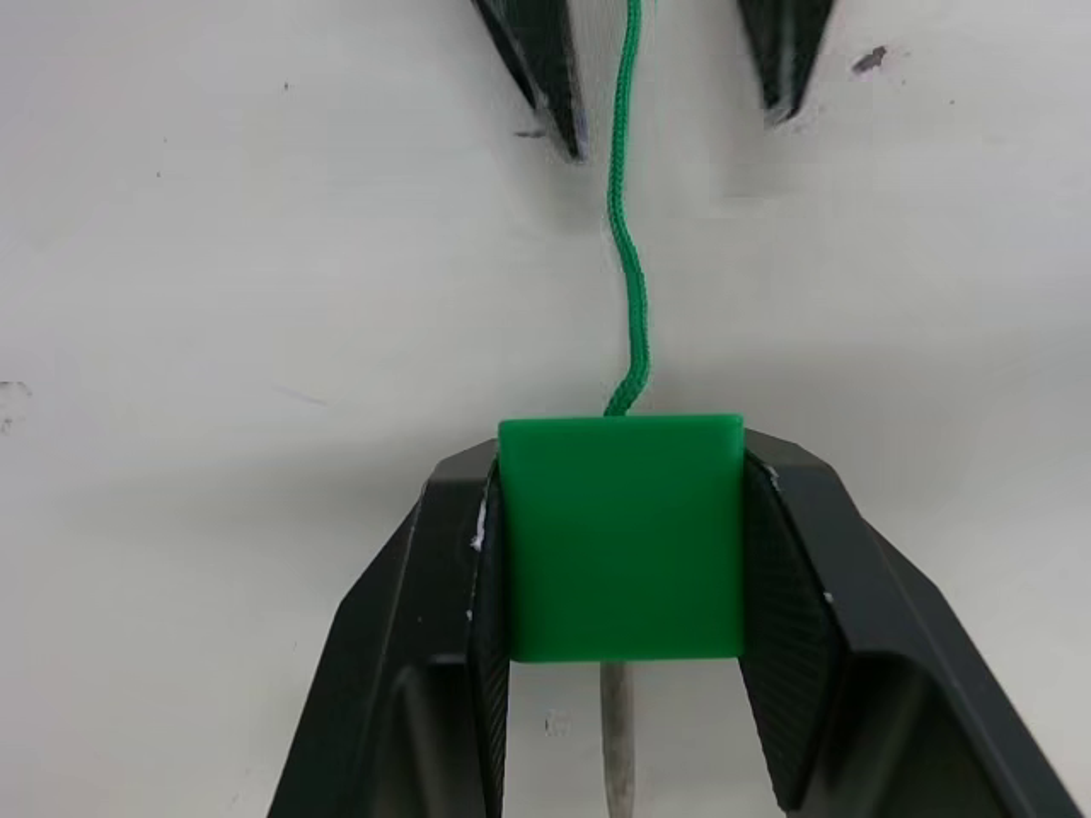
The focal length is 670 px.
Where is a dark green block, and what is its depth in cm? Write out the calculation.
Pixel: (623, 506)
Opposite edges: (621, 418), (627, 658)
Size in pixels = √((627 - 621)² + (658 - 418)²) = 240 px
Real size ≈ 2.8 cm
Depth = focal length × real size / size in pixels = 670 × 2.8 / 240 = 7.8 cm
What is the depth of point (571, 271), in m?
0.109
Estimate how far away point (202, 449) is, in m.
0.107
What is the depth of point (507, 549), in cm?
7.9
